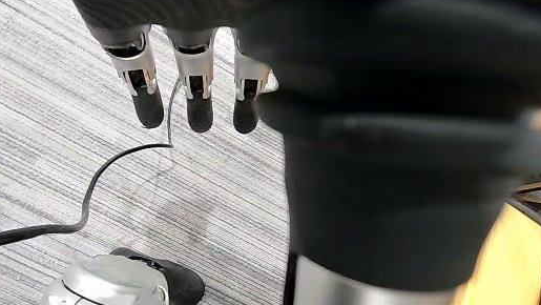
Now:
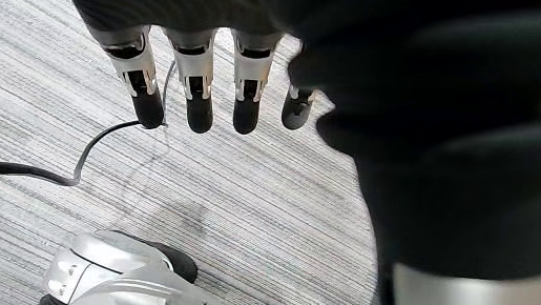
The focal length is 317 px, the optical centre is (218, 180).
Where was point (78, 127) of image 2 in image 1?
[85, 145]
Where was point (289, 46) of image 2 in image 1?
hidden
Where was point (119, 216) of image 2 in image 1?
[126, 233]
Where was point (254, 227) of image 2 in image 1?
[261, 242]
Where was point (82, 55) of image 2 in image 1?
[88, 72]
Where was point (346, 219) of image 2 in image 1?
hidden
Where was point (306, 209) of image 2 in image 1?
hidden
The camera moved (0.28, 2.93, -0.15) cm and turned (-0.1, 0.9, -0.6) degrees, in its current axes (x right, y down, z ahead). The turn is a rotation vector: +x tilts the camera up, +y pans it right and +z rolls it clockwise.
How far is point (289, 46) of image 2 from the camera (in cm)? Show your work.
Match in image 1: hidden, so can't triangulate
Estimated depth ≈ 73.6 cm
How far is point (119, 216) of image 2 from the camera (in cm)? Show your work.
Match in image 1: (126, 233)
Lens distortion: small
With the camera's turn undone = (126, 233) rotated by (0.1, -0.9, 0.6) degrees = (120, 232)
Disparity in y = 232 - 216 = 16 px
Pixels from centre = 232 - 180 = 52 px
Depth = (focal length · move down - pixels from centre · move ahead) / disparity = (317 · 2.93 - 52 · (-0.15)) / 16 = (928.81 - (-7.8)) / 16 = 936.61 / 16 = 58.5 cm
